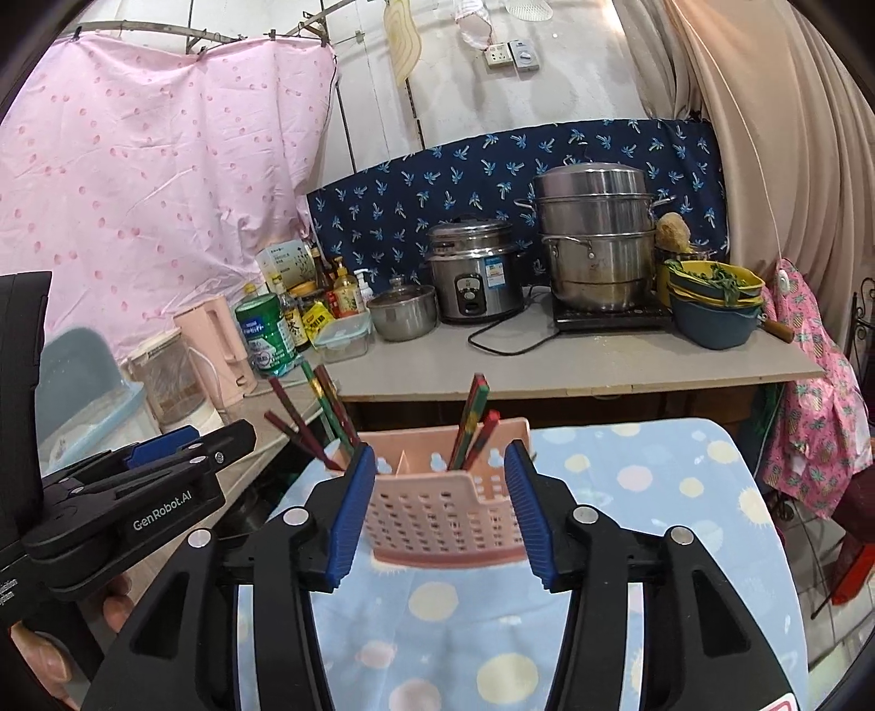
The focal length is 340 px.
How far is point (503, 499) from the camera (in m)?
0.274
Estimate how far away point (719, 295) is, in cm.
46.0
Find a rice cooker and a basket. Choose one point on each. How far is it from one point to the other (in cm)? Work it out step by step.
Rice cooker: at (472, 255), depth ≈ 79.3 cm
Basket: at (426, 517), depth ≈ 29.0 cm
Gap across the image ≈ 42.0 cm
Depth gap = 79.3 - 29.0 = 50.3 cm
Distance = √(gap across the image² + depth gap²) = √(42.0² + 50.3²) = 65.5 cm
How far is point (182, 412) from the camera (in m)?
0.541
